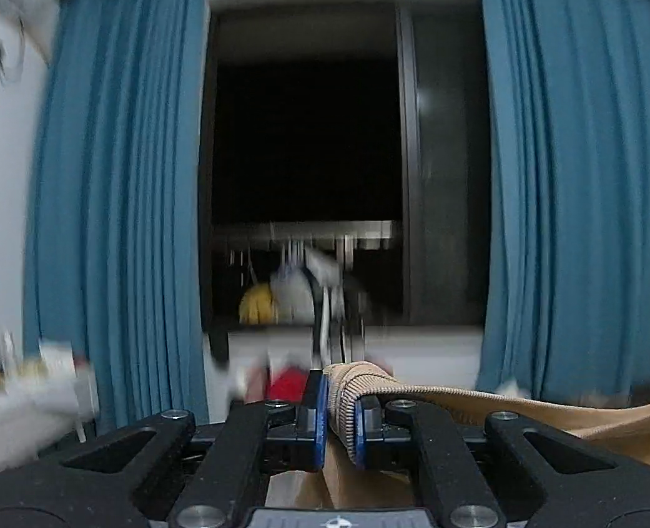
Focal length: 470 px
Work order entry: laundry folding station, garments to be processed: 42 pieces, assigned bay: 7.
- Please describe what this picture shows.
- A black two-fingered gripper holds a piece of fabric in a room where a dark window stands between two drawn-back drapes.
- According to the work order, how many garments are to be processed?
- 42 pieces
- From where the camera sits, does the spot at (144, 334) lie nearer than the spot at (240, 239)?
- Yes
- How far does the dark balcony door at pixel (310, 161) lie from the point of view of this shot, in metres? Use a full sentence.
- The range from the camera to the dark balcony door at pixel (310, 161) is 1.90m.
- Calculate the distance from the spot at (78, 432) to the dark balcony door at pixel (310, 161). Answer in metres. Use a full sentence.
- A straight line from the spot at (78, 432) to the dark balcony door at pixel (310, 161) would be 1.45m long.
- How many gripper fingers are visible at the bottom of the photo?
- Two fingers
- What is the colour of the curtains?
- Blue
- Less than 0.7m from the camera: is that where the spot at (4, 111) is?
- No
